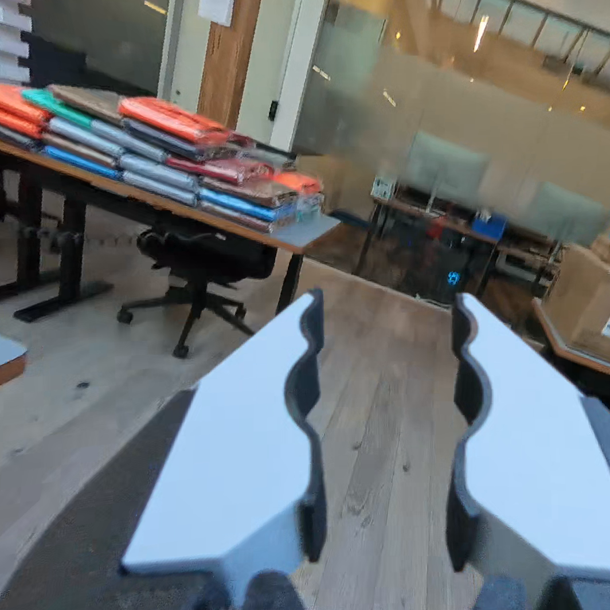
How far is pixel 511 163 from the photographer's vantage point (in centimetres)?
365.6

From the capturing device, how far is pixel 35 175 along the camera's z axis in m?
1.970

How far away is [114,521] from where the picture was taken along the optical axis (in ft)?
0.237

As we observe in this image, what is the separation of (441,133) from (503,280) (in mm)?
1398

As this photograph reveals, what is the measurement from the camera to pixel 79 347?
220.0 cm

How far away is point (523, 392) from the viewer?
3.33 inches

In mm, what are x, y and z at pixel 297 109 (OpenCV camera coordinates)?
(7, -1571, 3953)

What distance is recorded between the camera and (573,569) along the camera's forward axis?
5.4 centimetres

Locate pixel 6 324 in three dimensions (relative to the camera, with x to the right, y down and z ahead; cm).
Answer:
(-120.7, 9.6, 222.7)

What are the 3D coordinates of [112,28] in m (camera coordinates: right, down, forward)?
(-1.459, -2.211, 4.274)

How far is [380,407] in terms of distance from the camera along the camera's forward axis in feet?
7.501

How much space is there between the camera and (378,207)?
13.655 feet

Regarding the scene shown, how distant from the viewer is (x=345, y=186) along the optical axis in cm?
416.5
